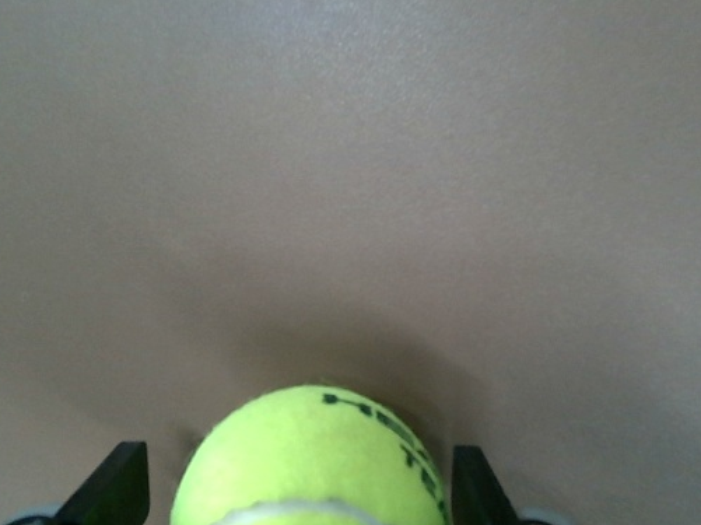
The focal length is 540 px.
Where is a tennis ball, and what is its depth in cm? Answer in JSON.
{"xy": [311, 494], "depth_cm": 11.1}
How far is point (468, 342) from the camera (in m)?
0.145
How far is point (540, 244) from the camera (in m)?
0.139
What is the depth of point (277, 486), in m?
0.112
